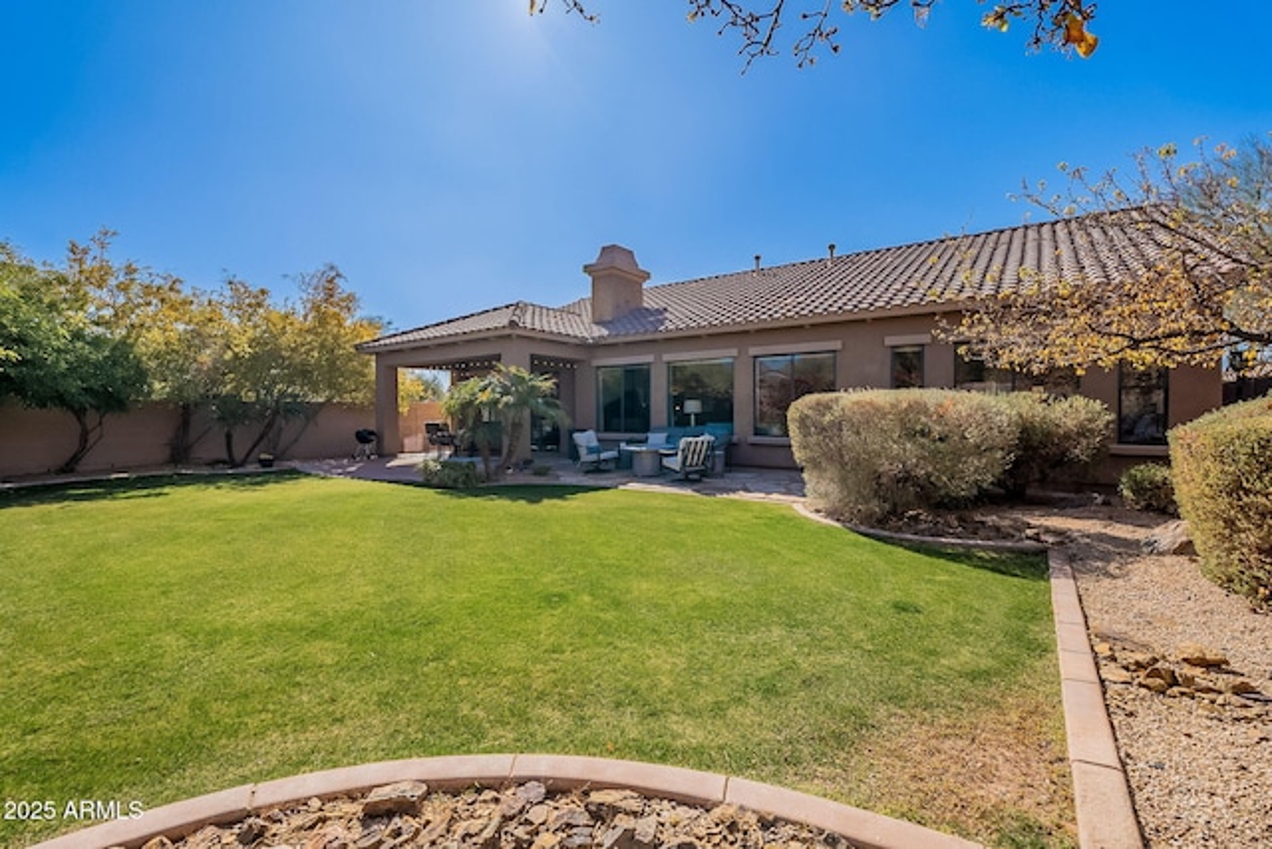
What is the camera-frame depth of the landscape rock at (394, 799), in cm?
248.4
